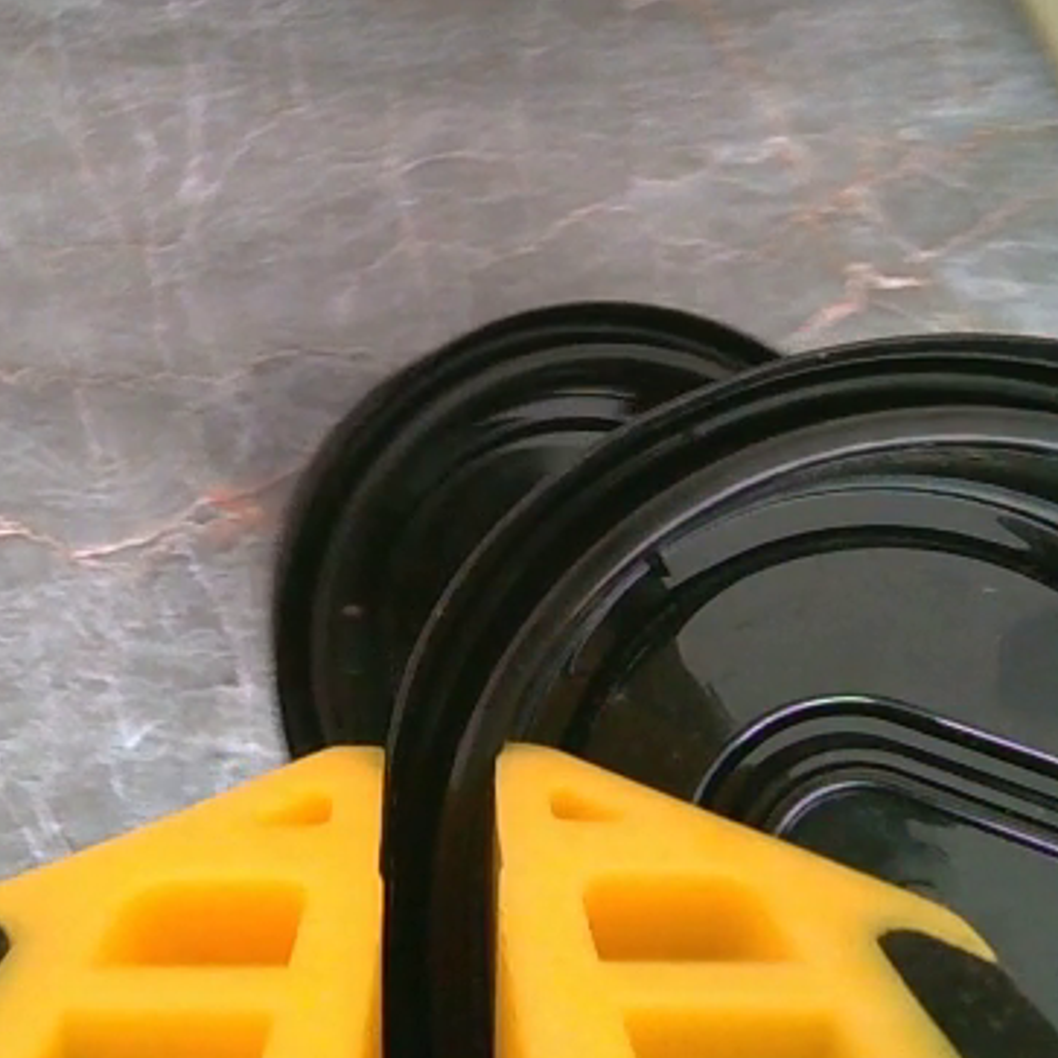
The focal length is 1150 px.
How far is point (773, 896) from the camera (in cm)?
6.8
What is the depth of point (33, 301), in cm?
19.7
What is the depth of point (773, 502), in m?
0.10
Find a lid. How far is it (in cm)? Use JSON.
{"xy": [467, 429], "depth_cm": 15.2}
